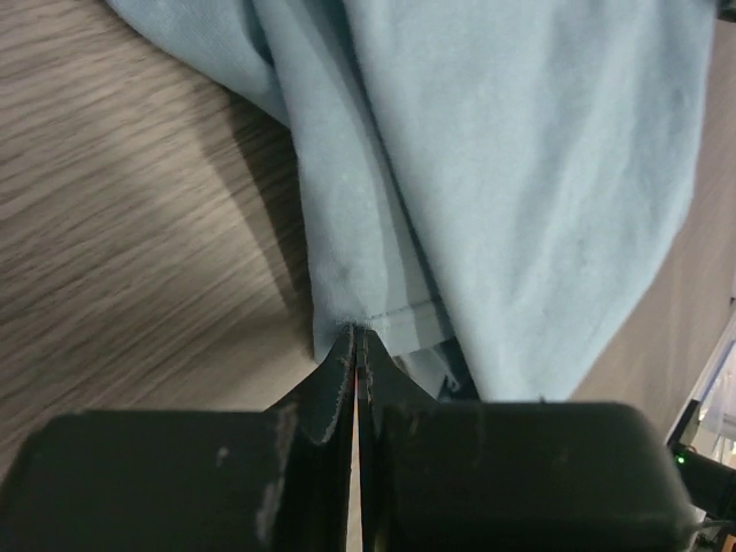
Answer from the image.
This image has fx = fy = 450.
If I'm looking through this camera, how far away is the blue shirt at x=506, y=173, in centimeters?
The blue shirt at x=506, y=173 sits about 15.8 cm away.
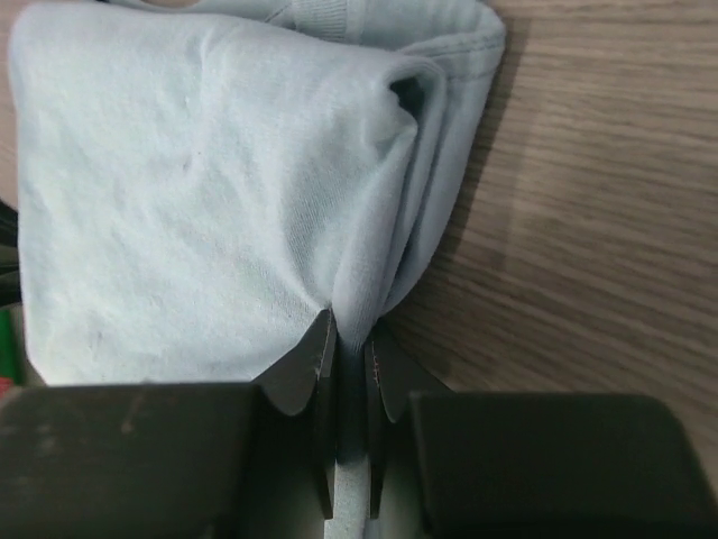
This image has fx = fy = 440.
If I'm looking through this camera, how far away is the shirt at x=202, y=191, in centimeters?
The shirt at x=202, y=191 sits about 16.1 cm away.
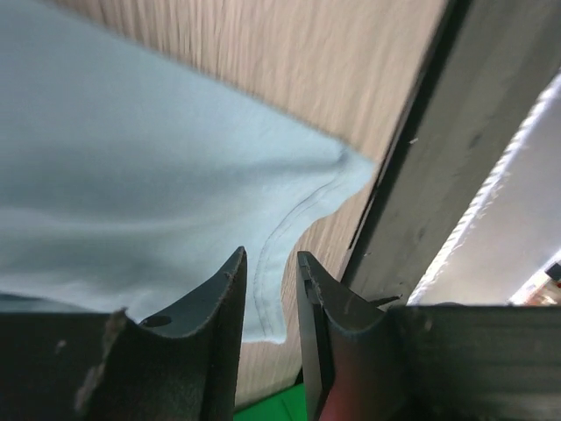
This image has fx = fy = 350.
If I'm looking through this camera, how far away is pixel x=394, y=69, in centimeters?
Pixel x=394, y=69 sits about 17.4 cm away.
